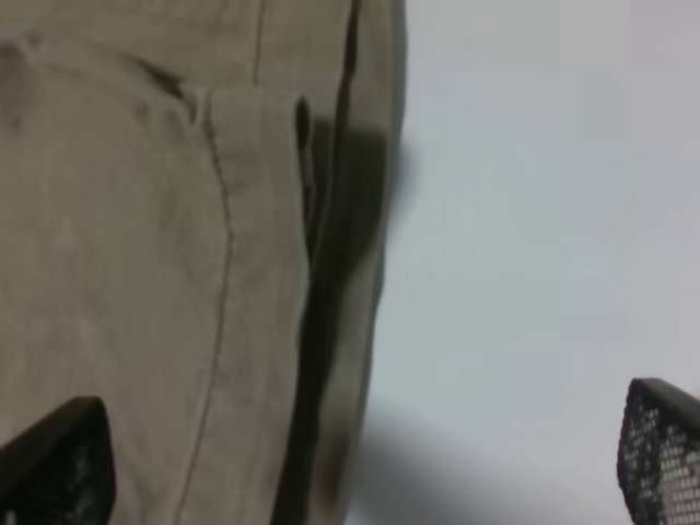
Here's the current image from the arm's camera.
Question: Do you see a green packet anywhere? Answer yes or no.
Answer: No.

Question: For this image, determine the depth of the jeans at <131, 219>.
Answer: The camera is 7.0 inches from the jeans at <131, 219>.

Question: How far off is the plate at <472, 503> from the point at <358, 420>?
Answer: I don't see a plate.

Question: What is the true 3D distance from the point at <613, 170> to the point at <424, 44>?
Answer: roughly 2.1 inches

